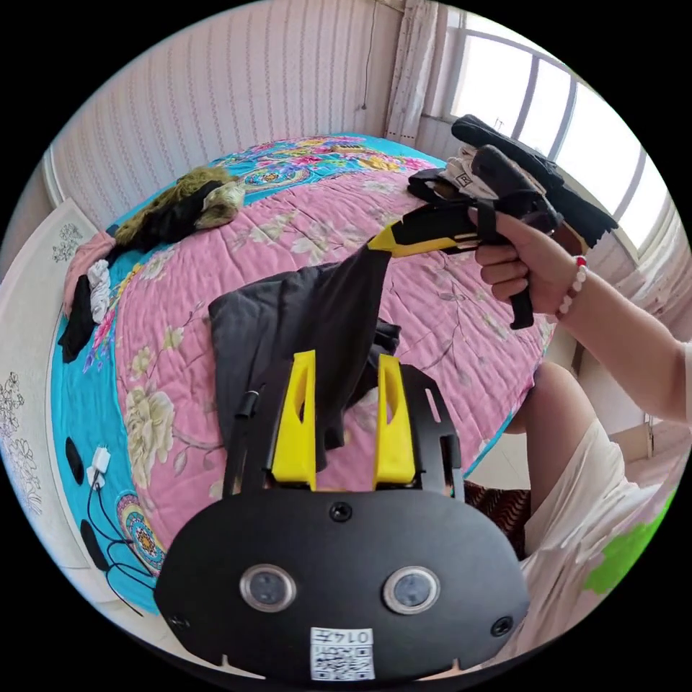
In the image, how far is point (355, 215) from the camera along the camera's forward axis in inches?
17.37

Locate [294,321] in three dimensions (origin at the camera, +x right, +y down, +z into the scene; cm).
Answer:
(-7.7, -4.5, 28.3)

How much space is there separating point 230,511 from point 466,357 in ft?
1.083

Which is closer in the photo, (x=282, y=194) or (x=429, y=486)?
(x=429, y=486)

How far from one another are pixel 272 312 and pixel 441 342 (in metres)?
0.260

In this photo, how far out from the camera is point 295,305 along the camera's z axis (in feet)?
0.948

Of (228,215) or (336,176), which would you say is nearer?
(228,215)

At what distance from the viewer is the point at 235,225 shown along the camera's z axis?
41.5 centimetres

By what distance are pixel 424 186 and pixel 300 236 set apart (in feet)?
1.478

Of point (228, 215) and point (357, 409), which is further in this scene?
point (228, 215)

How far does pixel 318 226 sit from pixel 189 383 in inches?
16.23

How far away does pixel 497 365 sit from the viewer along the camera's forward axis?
285 mm

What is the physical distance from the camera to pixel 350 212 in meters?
0.443

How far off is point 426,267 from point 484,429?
31.9 centimetres

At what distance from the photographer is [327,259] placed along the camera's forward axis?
36.4cm

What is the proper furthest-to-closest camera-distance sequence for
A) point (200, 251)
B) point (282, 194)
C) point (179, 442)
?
point (282, 194) → point (200, 251) → point (179, 442)

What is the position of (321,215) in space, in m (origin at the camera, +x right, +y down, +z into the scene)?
(-0.064, -0.333, 0.429)

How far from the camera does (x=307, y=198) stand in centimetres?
46.9

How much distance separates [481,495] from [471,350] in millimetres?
456

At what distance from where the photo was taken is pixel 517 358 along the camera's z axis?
0.295m

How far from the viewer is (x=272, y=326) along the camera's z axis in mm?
280

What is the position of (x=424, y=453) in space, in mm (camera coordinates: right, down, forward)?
(28, 38, 67)

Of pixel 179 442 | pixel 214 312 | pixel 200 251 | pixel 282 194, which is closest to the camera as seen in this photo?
pixel 179 442
